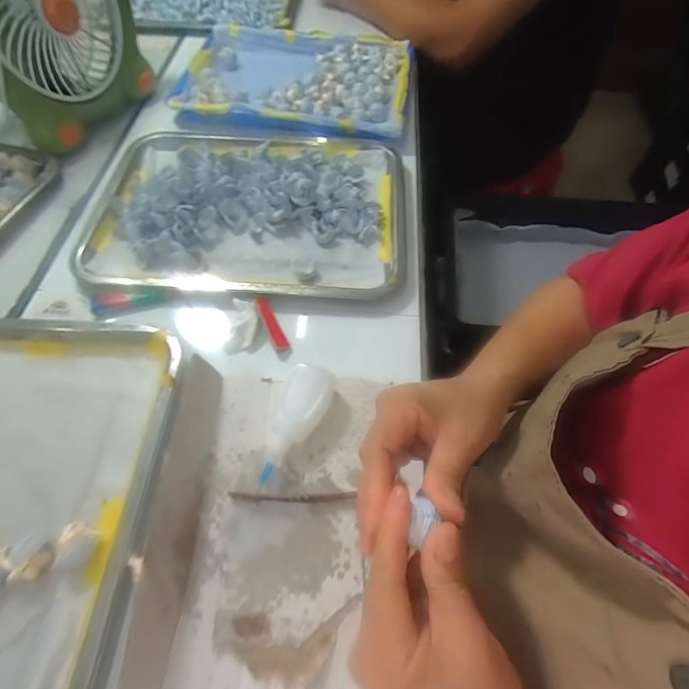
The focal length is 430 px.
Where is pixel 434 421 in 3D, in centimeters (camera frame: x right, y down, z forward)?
(5.3, 4.6, 25.3)

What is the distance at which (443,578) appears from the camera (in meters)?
0.203

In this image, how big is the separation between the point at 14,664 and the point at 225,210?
423mm

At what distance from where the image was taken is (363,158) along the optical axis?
55.6 cm

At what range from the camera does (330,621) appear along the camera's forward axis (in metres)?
0.287

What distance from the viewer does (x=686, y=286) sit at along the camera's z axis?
23.5 centimetres

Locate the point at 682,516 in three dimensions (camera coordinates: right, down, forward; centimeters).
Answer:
(15.8, 8.1, 20.0)

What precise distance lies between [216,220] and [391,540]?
15.59 inches

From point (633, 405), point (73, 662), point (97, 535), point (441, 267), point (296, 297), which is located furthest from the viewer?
point (441, 267)

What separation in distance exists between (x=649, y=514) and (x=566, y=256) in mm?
740

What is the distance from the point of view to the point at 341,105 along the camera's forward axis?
0.595 m

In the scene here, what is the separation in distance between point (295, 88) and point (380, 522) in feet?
1.967

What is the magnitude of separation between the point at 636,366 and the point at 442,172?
0.986 meters

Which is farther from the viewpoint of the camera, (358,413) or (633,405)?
(358,413)

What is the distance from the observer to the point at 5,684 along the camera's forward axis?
26.9cm

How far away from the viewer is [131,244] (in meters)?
0.470

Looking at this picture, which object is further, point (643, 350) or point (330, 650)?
point (330, 650)

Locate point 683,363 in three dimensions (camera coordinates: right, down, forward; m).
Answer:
(0.174, 0.010, 0.219)

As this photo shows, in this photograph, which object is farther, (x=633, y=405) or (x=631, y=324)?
(x=631, y=324)

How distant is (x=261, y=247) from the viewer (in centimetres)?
47.9

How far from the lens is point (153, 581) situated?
27.1cm

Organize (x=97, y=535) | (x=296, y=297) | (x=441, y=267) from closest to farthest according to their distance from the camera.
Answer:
(x=97, y=535)
(x=296, y=297)
(x=441, y=267)

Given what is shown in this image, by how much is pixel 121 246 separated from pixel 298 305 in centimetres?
21.4
